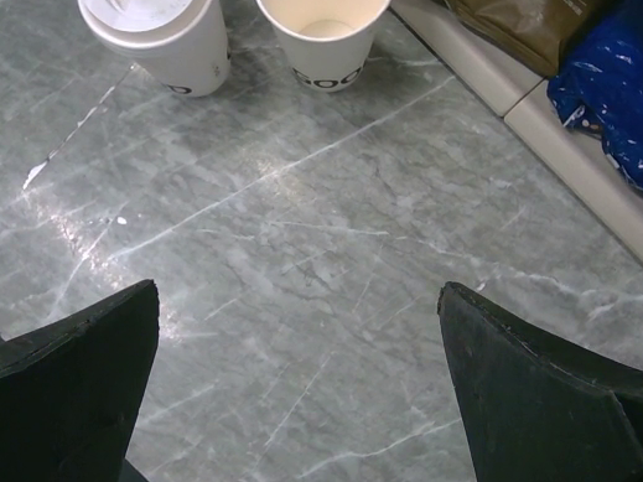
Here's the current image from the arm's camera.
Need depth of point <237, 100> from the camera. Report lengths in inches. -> About 15.8 inches from the camera.
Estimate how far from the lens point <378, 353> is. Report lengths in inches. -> About 14.8 inches from the camera.
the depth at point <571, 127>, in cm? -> Roughly 35.3 centimetres.
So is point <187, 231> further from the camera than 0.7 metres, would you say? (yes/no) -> no
